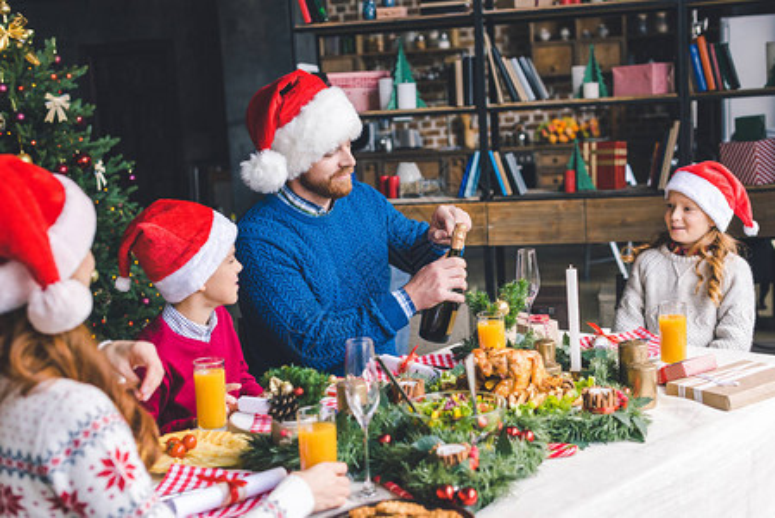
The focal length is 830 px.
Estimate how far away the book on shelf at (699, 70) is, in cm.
431.6
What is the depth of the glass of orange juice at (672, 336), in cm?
204.7
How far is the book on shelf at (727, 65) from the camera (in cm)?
429.3
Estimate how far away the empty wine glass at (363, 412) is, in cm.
140.2
